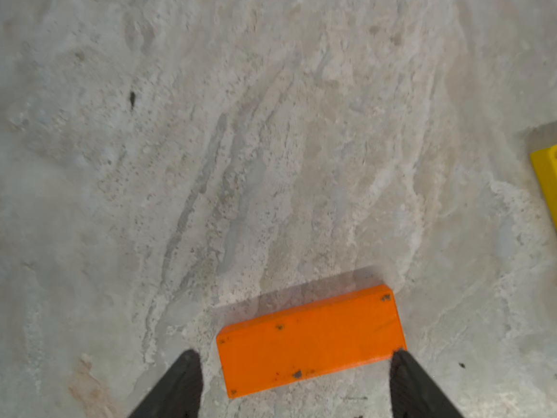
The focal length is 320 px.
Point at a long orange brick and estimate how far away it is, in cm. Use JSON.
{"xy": [311, 338], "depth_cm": 15.6}
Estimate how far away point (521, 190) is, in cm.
16.9
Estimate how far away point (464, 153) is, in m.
0.17
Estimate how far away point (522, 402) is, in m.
0.16
